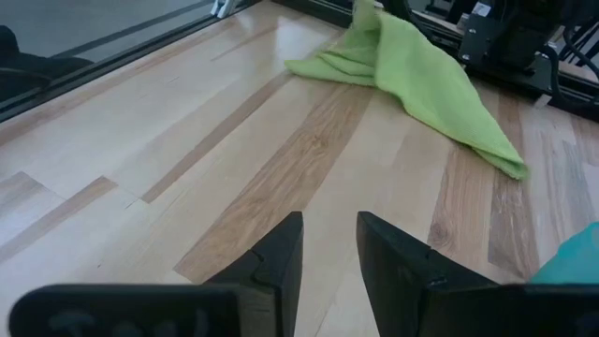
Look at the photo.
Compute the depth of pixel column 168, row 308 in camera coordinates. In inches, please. 1.4 in
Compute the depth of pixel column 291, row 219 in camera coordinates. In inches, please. 3.7 in
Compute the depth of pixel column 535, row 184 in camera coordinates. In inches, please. 11.1 in
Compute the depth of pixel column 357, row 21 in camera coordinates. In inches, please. 13.7 in
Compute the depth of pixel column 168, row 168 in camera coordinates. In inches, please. 8.9 in
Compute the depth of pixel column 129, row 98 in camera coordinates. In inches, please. 10.6 in
